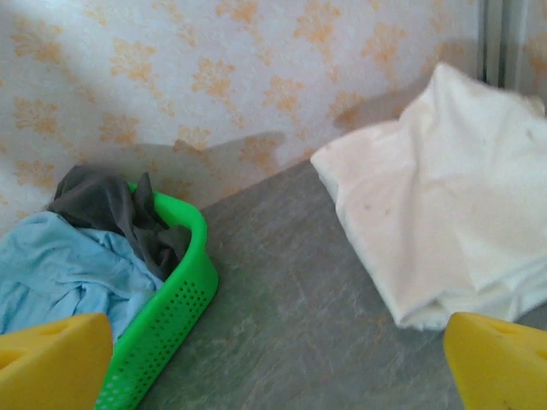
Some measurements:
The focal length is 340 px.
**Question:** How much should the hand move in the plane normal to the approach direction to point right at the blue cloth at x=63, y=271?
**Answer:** Shift 24.7cm left and 16.7cm down.

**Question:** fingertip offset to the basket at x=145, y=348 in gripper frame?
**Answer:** Shift 12.5cm left, 18.9cm down and 15.4cm forward.

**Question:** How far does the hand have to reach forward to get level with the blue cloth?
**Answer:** Looks like 24.1cm.

